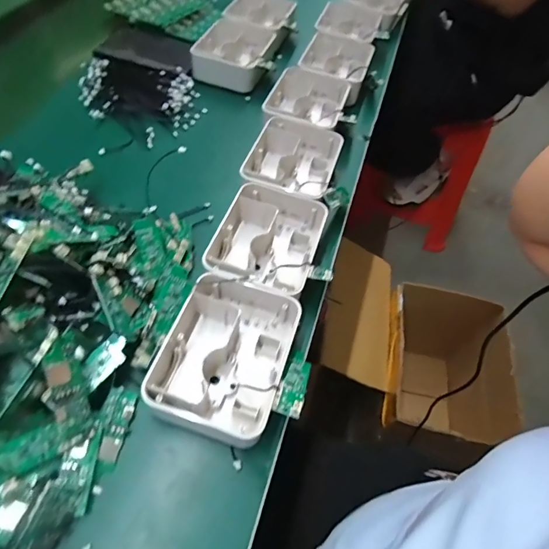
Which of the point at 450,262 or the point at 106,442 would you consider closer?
the point at 106,442

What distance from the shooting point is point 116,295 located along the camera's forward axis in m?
0.346

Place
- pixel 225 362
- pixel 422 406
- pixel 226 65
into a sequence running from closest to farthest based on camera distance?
1. pixel 225 362
2. pixel 226 65
3. pixel 422 406

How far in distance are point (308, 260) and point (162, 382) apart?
175 mm

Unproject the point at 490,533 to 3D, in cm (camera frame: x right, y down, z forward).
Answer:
(12.6, 15.1, 23.4)

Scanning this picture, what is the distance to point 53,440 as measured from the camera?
0.958 feet

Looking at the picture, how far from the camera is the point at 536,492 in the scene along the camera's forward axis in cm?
22.7

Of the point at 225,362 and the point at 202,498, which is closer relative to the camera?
the point at 202,498

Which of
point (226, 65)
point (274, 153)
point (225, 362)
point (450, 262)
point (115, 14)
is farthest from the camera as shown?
point (450, 262)

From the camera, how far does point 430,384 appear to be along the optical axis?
3.470 feet

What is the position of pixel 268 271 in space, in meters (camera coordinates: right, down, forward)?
(-0.006, -0.003, 0.420)

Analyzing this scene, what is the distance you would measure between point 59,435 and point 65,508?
0.049 metres

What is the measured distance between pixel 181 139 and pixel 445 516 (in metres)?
0.500

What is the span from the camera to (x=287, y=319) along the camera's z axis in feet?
1.267

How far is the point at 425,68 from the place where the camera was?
3.448ft

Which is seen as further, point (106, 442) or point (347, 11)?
point (347, 11)

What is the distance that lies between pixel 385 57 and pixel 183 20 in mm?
355

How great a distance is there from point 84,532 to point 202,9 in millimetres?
785

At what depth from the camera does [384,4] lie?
76.0 cm

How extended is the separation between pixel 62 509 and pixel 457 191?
1.327 metres

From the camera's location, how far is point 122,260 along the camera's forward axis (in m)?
0.347

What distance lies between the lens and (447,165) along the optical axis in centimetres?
121.9

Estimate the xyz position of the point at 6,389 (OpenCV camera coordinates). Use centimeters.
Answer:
(-19.5, 8.4, 29.1)
